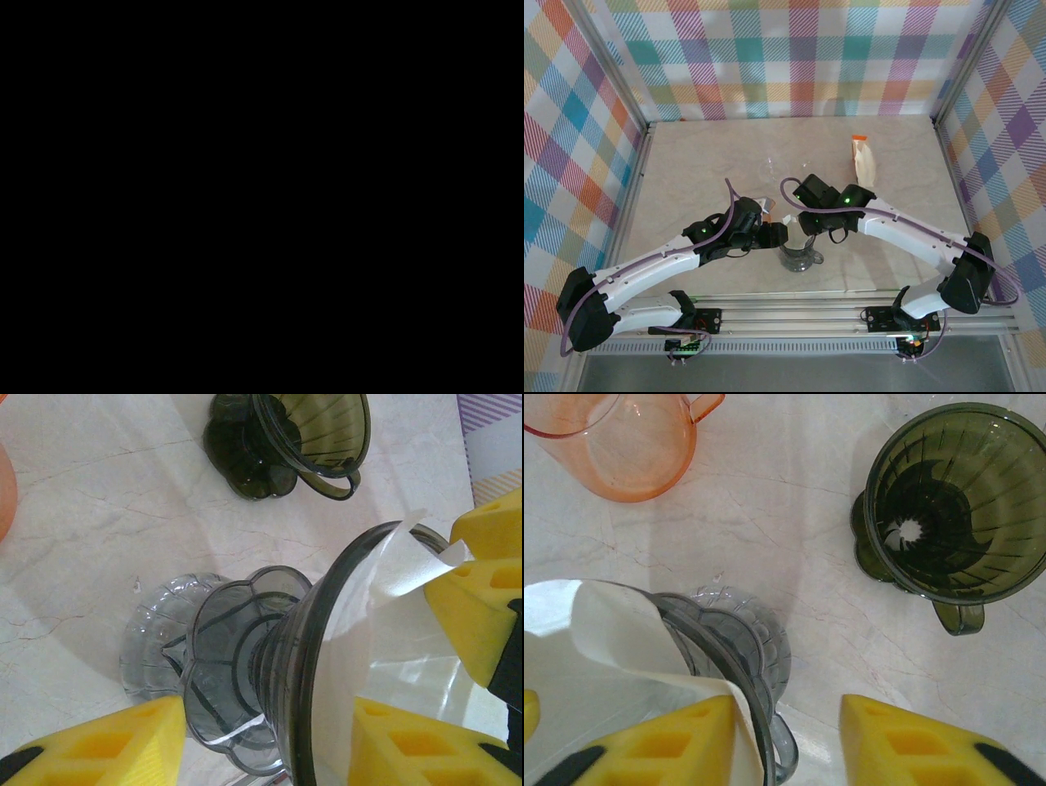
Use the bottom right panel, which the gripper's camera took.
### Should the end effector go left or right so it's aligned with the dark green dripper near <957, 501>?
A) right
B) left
A

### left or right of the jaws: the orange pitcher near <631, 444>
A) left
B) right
A

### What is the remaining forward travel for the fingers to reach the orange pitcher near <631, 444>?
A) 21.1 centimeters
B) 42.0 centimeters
A

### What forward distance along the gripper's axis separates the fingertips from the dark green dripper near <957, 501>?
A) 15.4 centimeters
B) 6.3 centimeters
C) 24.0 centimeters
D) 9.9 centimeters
A

